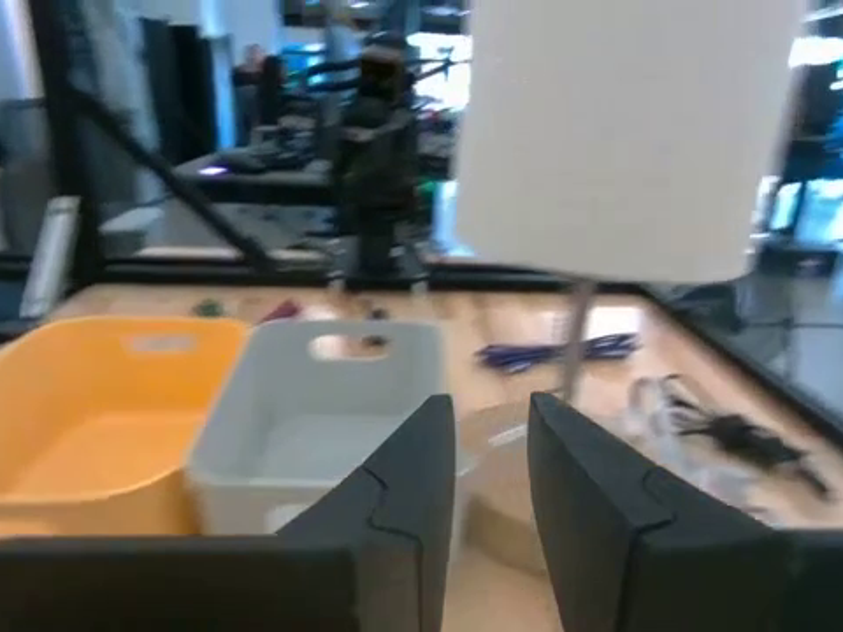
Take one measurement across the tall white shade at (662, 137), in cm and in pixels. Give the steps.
Actual span ~ 14.8 cm
Edges: (458, 129), (781, 143)
Span in the image = sqrt((781 - 458)**2 + (143 - 129)**2) = 323 px
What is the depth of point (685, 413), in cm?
48.0
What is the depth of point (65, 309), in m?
0.636
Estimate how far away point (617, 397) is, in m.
0.510
